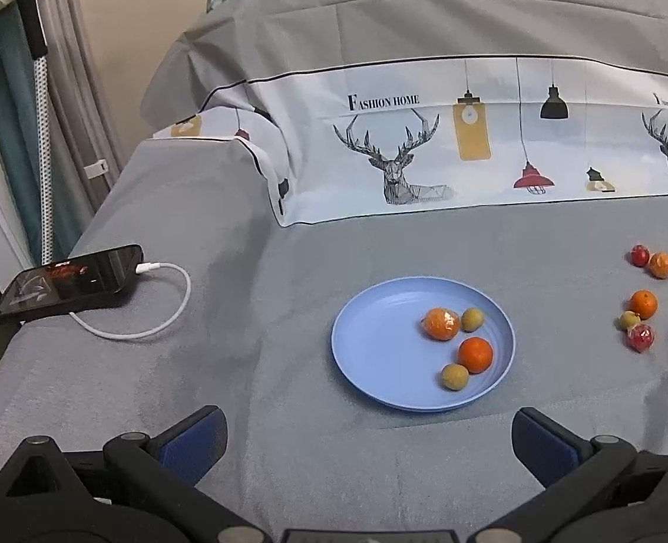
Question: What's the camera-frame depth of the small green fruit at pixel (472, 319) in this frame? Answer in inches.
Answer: Around 18.8 in.

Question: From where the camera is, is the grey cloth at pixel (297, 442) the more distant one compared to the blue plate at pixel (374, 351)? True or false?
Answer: false

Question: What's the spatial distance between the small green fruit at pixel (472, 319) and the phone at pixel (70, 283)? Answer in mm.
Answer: The distance is about 423 mm.

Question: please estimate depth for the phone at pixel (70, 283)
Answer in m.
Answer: 0.357 m.

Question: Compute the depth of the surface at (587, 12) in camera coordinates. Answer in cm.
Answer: Maybe 63.0 cm.

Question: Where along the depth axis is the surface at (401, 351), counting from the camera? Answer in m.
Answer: 0.474 m, roughly.

